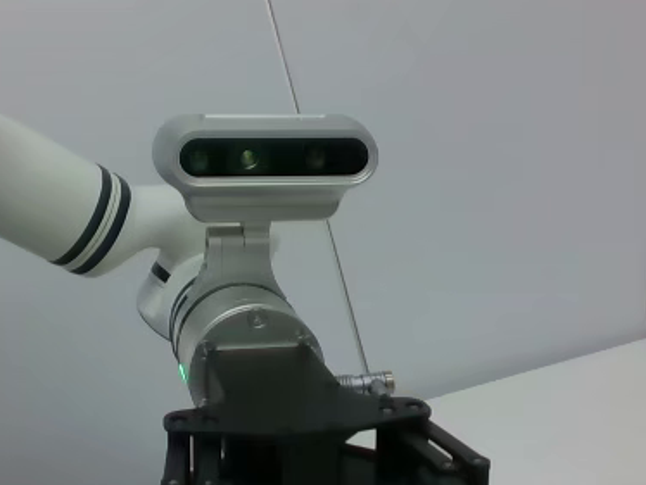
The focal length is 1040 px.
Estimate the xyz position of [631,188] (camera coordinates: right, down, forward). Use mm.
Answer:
(256, -44, 897)

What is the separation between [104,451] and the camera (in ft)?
2.81

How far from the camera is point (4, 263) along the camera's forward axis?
837mm

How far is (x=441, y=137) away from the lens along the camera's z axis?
873mm

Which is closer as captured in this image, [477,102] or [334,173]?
[334,173]

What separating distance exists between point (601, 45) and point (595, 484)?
0.40 metres

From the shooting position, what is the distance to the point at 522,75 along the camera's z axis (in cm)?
87.7

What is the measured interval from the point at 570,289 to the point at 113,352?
38.7cm

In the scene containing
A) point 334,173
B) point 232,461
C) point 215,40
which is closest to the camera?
point 232,461

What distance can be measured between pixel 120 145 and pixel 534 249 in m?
0.35

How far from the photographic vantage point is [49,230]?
0.53 metres

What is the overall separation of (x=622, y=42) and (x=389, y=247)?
9.94 inches

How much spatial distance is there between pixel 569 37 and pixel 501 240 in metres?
0.17

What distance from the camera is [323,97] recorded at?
0.86 meters

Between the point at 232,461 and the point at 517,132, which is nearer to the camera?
the point at 232,461

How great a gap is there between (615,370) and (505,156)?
0.19 meters

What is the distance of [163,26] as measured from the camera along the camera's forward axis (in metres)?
0.83

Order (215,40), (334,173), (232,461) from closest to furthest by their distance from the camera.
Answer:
(232,461) → (334,173) → (215,40)

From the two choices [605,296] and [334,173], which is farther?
[605,296]

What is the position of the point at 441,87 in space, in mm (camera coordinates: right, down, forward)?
(96, -127, 869)

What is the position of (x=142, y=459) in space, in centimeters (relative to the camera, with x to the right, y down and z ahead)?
(-15.0, 18.2, 86.0)

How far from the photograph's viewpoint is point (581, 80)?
88.4 centimetres

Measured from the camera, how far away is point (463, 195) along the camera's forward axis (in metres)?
0.88
